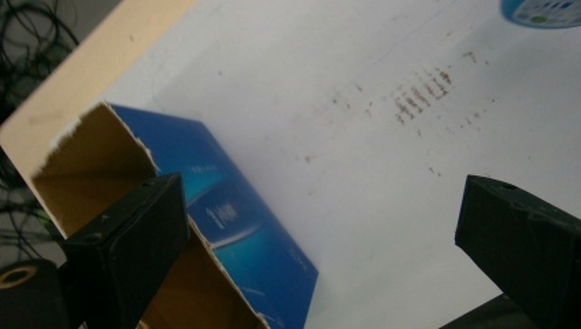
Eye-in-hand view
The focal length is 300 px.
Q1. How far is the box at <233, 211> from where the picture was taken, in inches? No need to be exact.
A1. about 11 in

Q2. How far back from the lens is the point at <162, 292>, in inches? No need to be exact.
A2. about 11 in

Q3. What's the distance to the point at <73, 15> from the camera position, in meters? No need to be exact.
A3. about 1.18 m

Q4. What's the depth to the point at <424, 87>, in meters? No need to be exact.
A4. about 0.34 m

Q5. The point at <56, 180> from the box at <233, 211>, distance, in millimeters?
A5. about 159 mm

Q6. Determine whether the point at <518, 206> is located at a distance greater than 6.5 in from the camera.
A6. no

